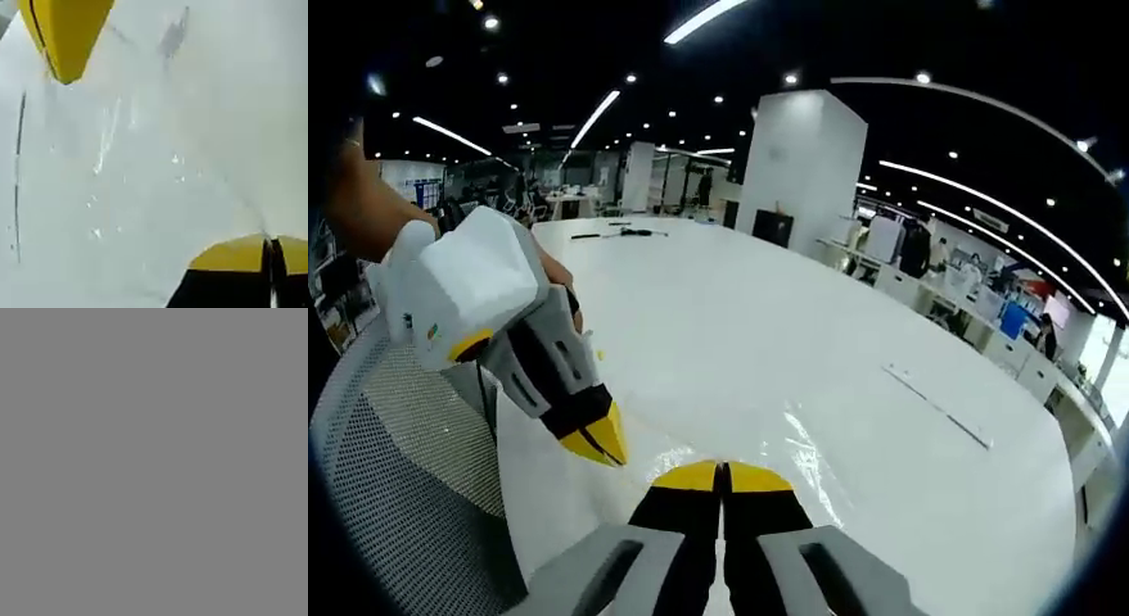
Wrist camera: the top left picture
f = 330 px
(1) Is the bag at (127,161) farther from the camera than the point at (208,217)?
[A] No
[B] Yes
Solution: B
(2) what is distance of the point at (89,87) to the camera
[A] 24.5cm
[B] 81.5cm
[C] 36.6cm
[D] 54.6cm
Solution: C
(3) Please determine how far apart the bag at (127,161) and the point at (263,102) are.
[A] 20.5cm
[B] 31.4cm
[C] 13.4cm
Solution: C
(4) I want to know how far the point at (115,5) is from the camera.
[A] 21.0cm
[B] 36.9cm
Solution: B
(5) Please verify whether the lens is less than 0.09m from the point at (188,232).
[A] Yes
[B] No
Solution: B
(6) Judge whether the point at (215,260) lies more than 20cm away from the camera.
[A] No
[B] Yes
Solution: A
